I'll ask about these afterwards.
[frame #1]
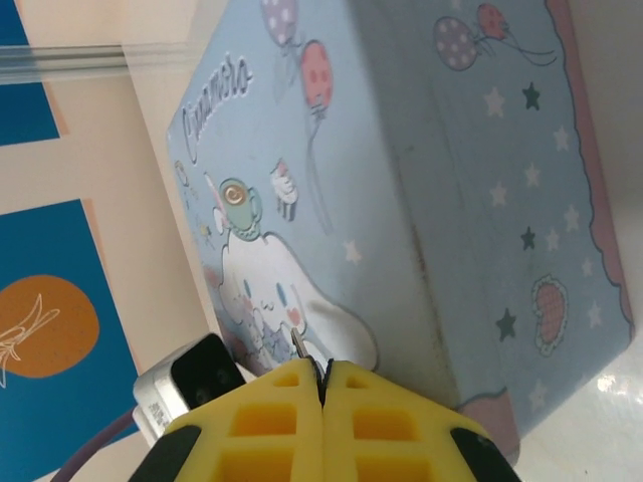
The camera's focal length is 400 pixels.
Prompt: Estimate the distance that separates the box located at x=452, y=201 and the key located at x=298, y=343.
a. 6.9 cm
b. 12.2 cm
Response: a

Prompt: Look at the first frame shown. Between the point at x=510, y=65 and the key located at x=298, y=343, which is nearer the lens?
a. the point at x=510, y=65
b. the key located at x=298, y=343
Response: a

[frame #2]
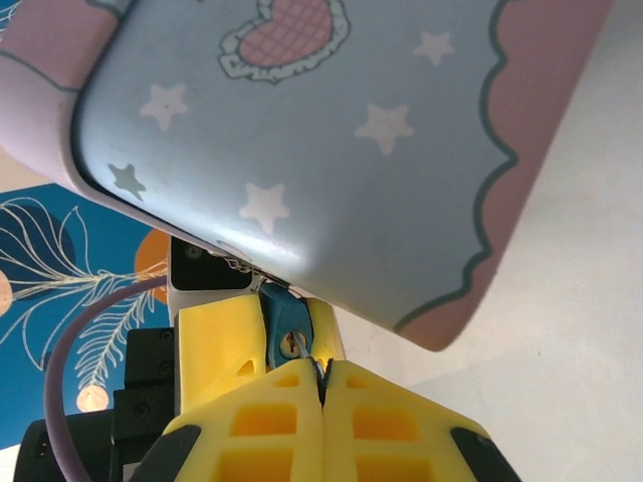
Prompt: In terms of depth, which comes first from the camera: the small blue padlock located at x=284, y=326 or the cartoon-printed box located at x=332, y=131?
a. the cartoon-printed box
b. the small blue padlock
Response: a

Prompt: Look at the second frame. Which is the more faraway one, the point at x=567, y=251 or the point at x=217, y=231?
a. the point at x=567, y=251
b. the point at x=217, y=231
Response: a

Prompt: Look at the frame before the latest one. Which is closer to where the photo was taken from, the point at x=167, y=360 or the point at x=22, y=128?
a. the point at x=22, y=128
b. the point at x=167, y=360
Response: b

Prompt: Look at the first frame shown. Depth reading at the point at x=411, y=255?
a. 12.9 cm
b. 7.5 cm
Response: b

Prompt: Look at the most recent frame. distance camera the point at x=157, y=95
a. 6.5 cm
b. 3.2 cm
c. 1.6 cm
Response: a

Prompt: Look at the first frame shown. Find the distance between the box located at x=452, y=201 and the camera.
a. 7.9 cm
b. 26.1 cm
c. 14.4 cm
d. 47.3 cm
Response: a

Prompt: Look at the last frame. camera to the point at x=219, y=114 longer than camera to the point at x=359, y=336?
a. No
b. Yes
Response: a

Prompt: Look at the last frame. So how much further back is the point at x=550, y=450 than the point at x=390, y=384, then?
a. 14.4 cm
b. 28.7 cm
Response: a

